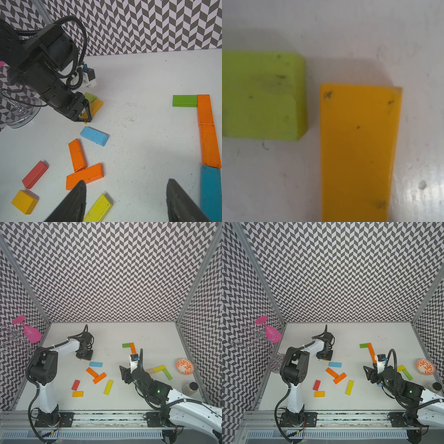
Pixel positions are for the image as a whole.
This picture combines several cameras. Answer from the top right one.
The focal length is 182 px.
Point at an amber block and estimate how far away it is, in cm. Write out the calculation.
Position in the image: (359, 174)
Opposite edges: (321, 184), (390, 188)
Apparent span = sqrt((390 - 321)**2 + (188 - 184)**2) = 69 px
Real span ~ 2.7 cm
Distance = focal length * real span / apparent span = 182 * 2.7 / 69 = 7.1 cm
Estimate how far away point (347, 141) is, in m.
0.066
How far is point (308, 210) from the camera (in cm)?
9.6
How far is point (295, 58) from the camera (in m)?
0.064
